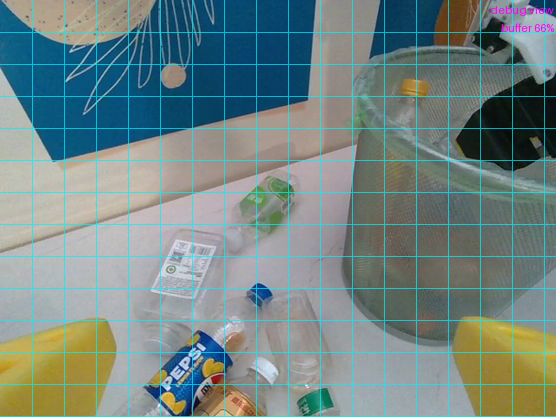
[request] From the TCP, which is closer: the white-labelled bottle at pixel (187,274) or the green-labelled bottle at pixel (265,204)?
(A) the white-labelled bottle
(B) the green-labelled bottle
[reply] A
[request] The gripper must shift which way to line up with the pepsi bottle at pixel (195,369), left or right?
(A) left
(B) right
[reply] A
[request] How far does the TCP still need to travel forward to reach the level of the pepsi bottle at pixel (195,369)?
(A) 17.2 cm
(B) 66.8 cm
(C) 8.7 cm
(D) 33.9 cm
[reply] A
